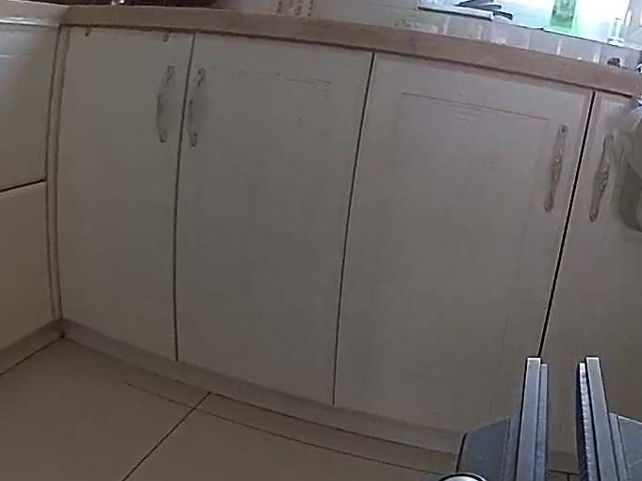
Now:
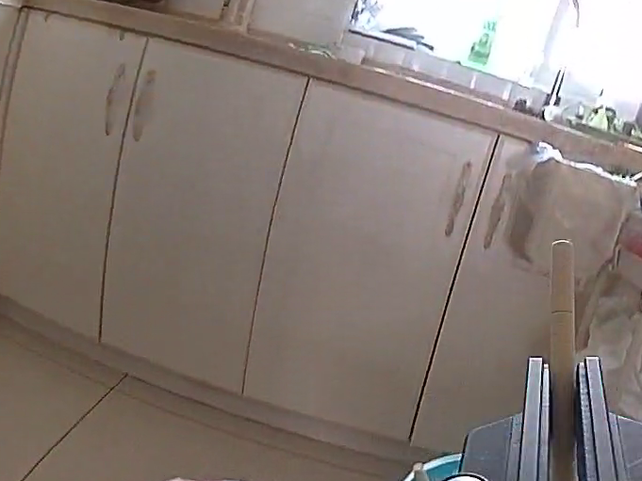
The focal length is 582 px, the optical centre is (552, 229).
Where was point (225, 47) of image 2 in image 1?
[278, 33]
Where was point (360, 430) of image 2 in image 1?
[466, 435]
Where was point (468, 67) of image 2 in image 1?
[552, 32]
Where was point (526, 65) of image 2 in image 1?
[614, 25]
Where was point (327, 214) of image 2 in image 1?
[409, 199]
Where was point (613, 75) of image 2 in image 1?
out of view
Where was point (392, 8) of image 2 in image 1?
out of view
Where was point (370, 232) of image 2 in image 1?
[459, 214]
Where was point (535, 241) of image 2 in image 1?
out of view
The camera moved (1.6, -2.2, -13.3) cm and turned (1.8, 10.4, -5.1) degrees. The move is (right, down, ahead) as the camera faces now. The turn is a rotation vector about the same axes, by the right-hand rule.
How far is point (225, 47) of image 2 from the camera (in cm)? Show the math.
Same point in image 1: (278, 33)
Lens distortion: too large to triangulate
Estimated depth ≈ 97.6 cm
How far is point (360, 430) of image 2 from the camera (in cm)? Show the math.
Same point in image 1: (466, 435)
Lens distortion: too large to triangulate
Estimated depth ≈ 116.3 cm
